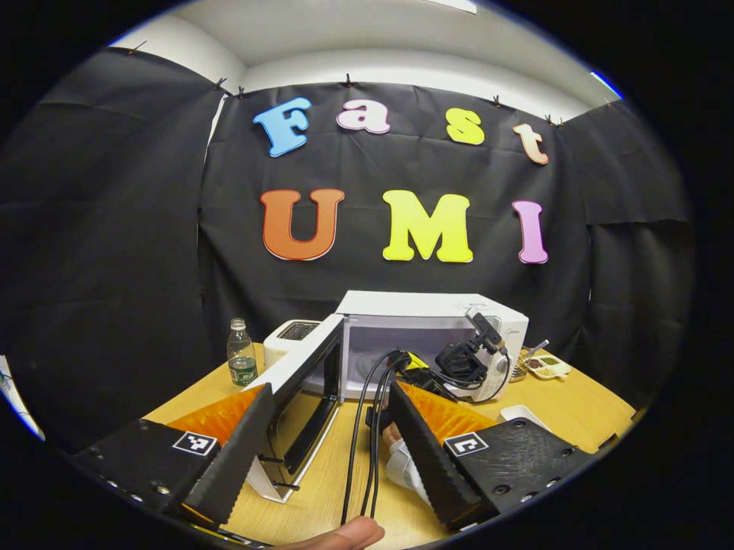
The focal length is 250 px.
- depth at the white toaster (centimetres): 48.5
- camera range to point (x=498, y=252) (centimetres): 81.8
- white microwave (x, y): (x=433, y=309)
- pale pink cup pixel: not in this picture
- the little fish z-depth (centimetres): no little fish in view
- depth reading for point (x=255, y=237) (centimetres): 76.8
